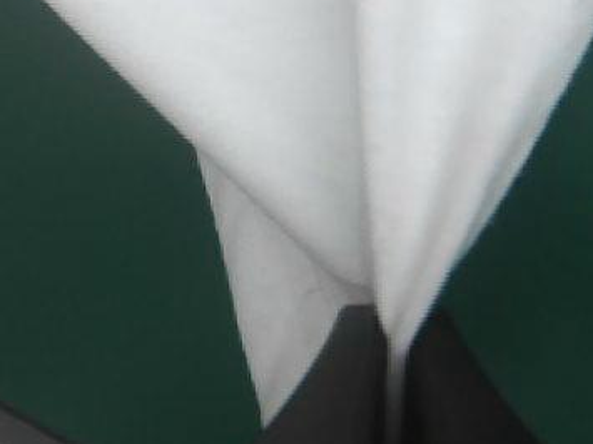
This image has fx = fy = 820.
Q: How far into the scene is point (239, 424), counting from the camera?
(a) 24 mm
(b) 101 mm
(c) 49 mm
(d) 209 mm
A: d
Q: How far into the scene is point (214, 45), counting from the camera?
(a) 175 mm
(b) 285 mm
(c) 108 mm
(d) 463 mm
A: a
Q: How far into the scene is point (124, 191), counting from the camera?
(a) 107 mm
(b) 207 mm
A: b
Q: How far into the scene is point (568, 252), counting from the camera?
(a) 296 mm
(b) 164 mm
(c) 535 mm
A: b
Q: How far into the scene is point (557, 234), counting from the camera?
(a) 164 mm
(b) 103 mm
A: a
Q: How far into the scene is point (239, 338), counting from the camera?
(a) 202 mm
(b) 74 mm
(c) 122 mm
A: a
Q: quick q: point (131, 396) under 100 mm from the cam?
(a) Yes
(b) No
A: b
